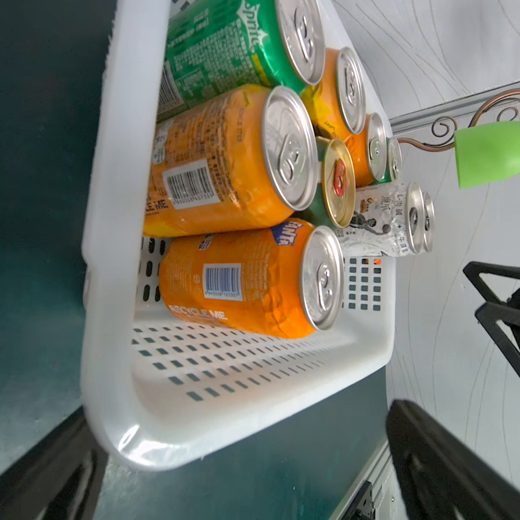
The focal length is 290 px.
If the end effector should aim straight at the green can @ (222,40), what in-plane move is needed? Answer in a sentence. The in-plane displacement between the gripper axis and the green can @ (222,40) amounts to 0.014 metres left and 0.110 metres up.
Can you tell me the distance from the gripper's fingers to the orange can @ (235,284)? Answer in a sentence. Measured at the fingertips, my distance to the orange can @ (235,284) is 0.070 metres.
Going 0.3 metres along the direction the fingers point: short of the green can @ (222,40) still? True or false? False.
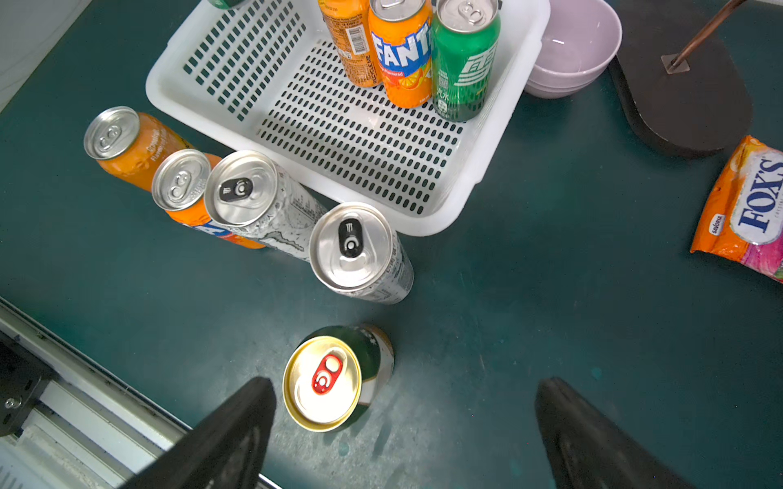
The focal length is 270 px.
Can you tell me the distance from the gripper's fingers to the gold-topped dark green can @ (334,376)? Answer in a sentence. Measured at the fingertips, my distance to the gold-topped dark green can @ (334,376) is 0.104 metres.
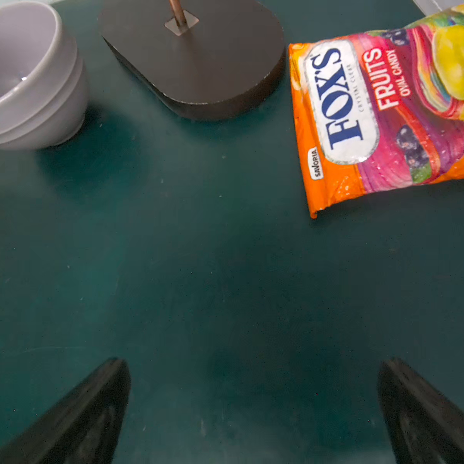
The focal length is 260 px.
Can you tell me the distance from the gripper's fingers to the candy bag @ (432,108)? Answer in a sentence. Measured at the fingertips, my distance to the candy bag @ (432,108) is 0.180 metres.
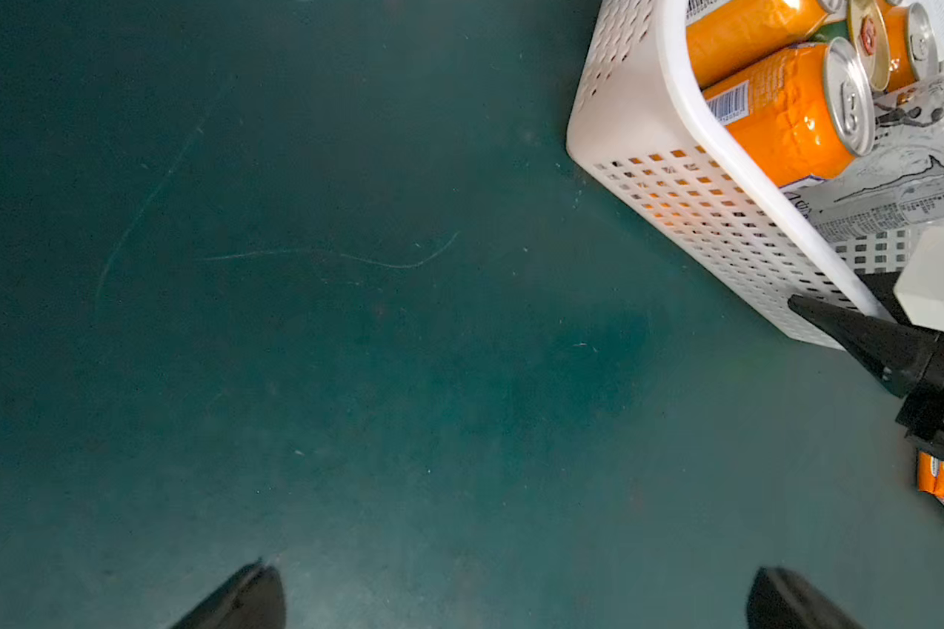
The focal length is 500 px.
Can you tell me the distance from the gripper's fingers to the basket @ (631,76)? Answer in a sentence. Measured at the fingertips, my distance to the basket @ (631,76) is 0.201 metres.
